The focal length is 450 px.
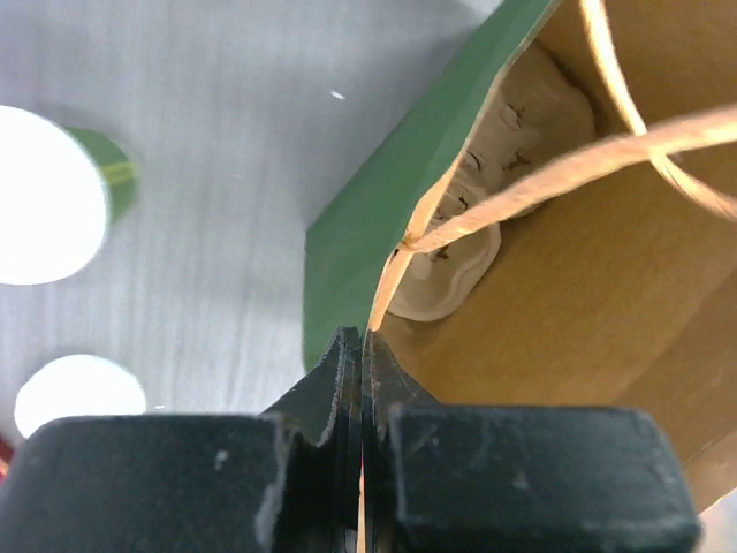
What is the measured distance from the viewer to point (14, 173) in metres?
0.218

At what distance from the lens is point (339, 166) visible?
351 mm

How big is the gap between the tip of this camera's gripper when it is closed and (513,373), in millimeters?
105

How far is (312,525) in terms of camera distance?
0.051 metres

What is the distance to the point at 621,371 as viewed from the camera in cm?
17.7

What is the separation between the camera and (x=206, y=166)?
33.8cm

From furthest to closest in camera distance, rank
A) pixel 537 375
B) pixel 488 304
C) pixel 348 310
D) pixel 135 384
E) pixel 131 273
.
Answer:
pixel 135 384, pixel 131 273, pixel 488 304, pixel 537 375, pixel 348 310

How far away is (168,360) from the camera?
1.267 feet

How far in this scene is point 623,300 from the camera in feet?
0.621

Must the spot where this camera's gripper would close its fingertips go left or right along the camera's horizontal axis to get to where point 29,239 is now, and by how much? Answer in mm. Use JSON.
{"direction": "left", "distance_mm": 172}

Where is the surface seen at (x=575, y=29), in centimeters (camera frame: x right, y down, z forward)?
(11.1, -13.5, 24.2)

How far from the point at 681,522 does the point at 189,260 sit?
370 millimetres

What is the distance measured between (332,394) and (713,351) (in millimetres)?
142

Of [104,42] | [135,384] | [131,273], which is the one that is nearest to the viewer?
[104,42]

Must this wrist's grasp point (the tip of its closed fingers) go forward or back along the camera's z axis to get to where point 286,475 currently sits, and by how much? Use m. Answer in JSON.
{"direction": "back", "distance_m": 0.114}

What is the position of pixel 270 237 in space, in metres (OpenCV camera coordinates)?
(-0.080, -0.033, 0.363)

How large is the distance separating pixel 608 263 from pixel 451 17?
22.6 centimetres

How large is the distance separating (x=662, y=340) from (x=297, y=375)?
0.303 metres

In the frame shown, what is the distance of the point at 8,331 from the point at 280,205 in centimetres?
24.1

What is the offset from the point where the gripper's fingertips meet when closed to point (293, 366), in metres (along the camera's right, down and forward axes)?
(-0.065, 0.060, 0.255)

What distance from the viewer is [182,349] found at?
38.5 cm

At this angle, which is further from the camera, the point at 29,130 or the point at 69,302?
the point at 69,302

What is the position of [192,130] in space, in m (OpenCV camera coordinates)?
(-0.129, -0.108, 0.328)

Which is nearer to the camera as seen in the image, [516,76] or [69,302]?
[516,76]

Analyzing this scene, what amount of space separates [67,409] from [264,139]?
10.26 inches

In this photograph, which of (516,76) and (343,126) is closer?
(516,76)

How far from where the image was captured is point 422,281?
1.033ft
